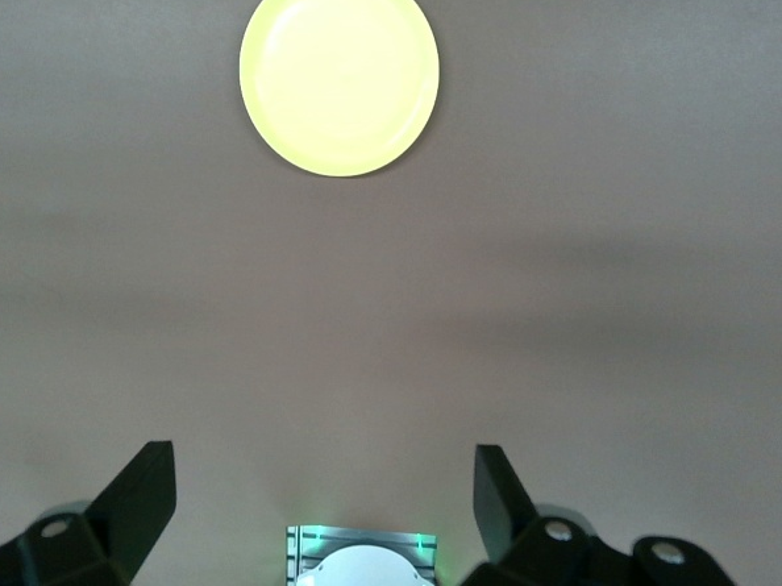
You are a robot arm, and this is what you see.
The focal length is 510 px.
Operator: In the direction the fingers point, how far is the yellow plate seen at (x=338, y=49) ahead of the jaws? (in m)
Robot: 0.341 metres
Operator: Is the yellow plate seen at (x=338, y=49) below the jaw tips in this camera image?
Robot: no
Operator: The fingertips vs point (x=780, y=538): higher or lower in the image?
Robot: higher
